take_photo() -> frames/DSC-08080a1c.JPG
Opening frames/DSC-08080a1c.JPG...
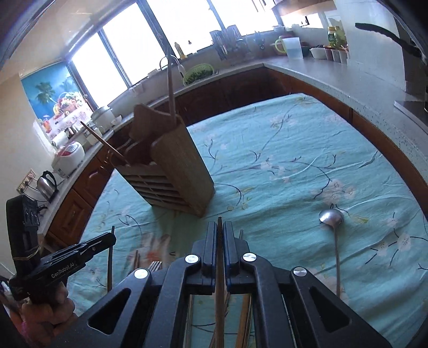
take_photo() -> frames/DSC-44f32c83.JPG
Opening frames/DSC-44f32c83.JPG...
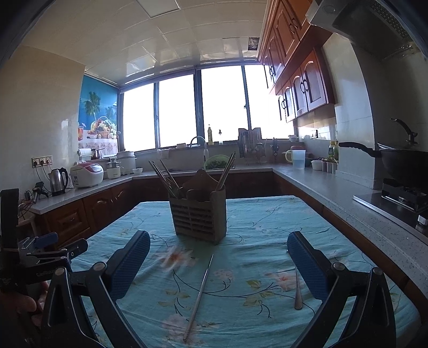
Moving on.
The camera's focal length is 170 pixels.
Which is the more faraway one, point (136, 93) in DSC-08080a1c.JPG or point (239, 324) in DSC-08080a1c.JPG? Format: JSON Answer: {"value": "point (136, 93) in DSC-08080a1c.JPG"}
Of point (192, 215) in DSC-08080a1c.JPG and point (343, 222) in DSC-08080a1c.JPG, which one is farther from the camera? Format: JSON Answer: {"value": "point (192, 215) in DSC-08080a1c.JPG"}
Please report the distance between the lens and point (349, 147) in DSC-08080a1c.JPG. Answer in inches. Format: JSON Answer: {"value_in": 9.2}
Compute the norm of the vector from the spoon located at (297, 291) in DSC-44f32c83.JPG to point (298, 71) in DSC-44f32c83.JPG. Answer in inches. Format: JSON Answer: {"value_in": 59.0}
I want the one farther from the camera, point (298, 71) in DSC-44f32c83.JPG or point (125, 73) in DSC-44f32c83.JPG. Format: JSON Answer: {"value": "point (125, 73) in DSC-44f32c83.JPG"}
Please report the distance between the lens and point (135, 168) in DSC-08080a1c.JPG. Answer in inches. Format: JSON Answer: {"value_in": 8.9}
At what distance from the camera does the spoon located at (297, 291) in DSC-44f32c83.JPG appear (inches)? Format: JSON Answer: {"value_in": 8.3}
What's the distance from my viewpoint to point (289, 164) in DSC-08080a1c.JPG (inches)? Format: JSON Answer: {"value_in": 10.5}
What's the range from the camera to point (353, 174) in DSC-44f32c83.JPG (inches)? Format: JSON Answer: {"value_in": 26.6}
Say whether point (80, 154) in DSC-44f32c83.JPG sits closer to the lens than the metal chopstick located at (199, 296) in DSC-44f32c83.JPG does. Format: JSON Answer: {"value": false}
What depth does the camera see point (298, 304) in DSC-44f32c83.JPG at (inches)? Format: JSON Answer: {"value_in": 7.2}
